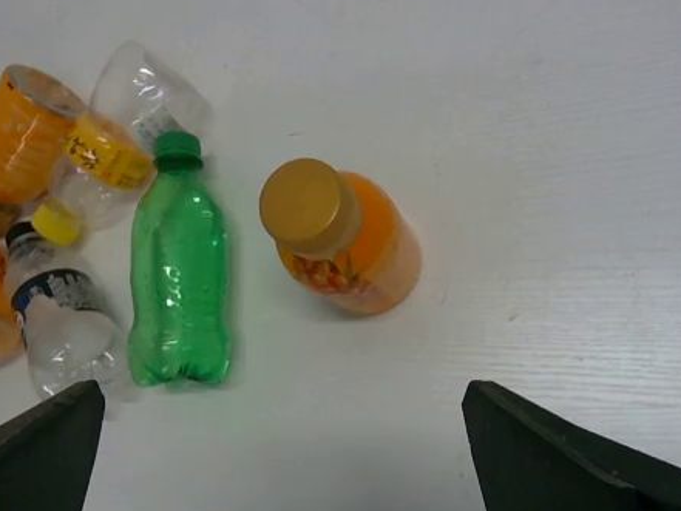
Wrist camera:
Between the claim that the green bottle at column 179, row 258 is further left than the orange bottle at column 348, row 246 and the claim that the orange bottle at column 348, row 246 is further left than the green bottle at column 179, row 258, which is mistaken, the second claim or the first claim?
A. the second claim
B. the first claim
Answer: A
Is the claim 'the yellow cap at column 309, row 207 is nearer the camera than the green bottle at column 179, row 258' true?
A. no
B. yes
Answer: B
Held up as a printed transparency and seen from its reverse side, which side of the green bottle at column 179, row 258 would the yellow cap at column 309, row 207 be on, right or left?
A. left
B. right
Answer: A
